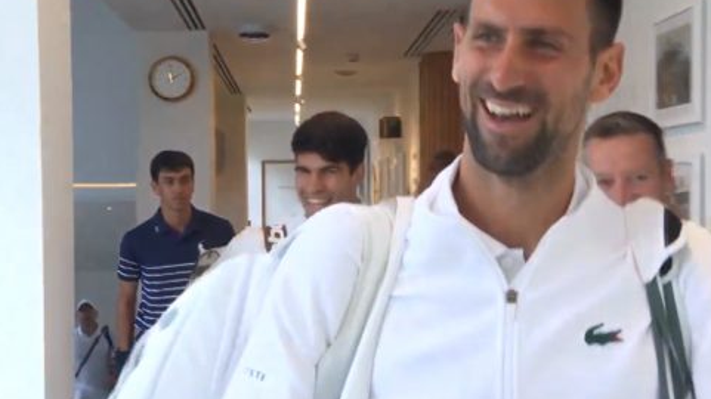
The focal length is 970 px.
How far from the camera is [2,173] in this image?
2.67 meters

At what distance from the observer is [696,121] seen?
2590 mm

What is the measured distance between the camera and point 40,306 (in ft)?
8.77

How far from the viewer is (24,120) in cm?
268

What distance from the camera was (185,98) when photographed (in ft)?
26.8

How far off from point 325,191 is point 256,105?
11976mm

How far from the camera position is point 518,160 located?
114 centimetres

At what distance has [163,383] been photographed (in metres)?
1.31

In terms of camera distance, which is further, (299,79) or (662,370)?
(299,79)

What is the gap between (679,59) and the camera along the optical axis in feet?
9.12

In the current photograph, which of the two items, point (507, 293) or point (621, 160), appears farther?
point (621, 160)

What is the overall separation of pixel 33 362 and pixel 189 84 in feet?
18.6

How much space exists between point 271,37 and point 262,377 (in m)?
7.64

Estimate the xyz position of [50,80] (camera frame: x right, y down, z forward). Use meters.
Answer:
(-0.85, -0.33, 2.77)

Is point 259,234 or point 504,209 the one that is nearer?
point 504,209

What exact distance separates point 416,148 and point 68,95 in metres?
7.35

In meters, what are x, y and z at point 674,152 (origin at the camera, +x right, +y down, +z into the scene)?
(0.92, -0.13, 2.78)

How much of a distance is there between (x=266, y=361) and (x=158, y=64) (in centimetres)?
738

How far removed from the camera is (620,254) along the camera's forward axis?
114 cm

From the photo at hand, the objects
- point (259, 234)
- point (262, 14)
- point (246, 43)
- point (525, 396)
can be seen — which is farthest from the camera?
point (246, 43)

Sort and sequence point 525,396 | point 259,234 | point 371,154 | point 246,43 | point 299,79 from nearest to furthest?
1. point 525,396
2. point 259,234
3. point 246,43
4. point 299,79
5. point 371,154

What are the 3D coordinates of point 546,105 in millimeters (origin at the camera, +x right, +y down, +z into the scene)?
(222, -109, 1127)

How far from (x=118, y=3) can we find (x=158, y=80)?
118 centimetres
